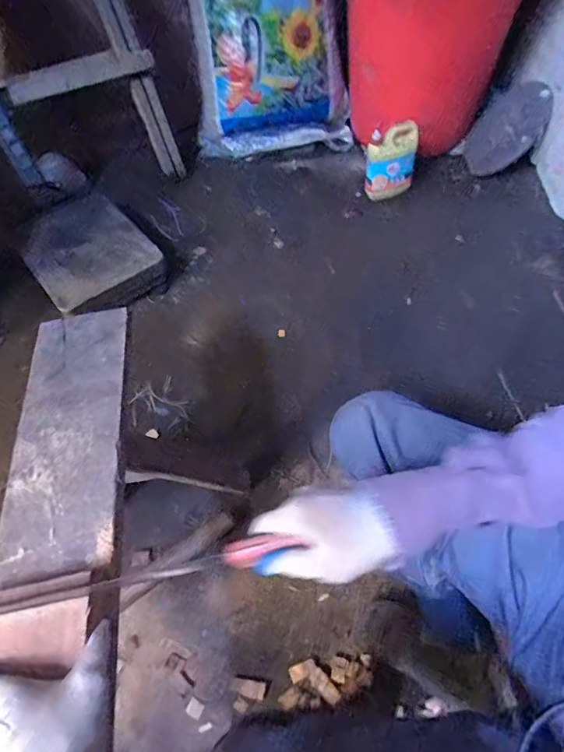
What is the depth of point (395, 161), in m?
1.280
